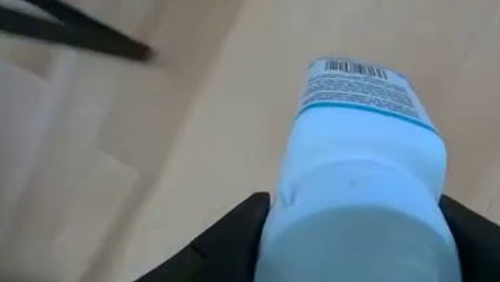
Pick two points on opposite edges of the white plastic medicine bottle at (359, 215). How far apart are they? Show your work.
True size ≈ 3.5 cm
Opposite edges: (275, 194), (453, 239)
Size in the image = √((453 − 275)² + (239 − 194)²) = 184 px
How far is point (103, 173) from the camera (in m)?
0.284
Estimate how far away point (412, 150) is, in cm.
9.1
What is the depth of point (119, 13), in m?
0.271
